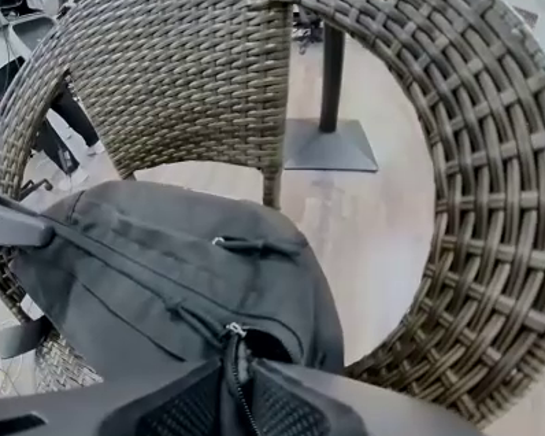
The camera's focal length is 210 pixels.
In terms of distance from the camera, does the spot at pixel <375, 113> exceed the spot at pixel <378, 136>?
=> yes
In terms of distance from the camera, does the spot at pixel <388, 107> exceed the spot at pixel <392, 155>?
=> yes
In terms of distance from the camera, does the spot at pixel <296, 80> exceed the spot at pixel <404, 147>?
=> yes
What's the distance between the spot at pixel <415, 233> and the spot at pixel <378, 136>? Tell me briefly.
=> Around 613 mm.
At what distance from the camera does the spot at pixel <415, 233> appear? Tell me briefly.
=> Maybe 699 mm.
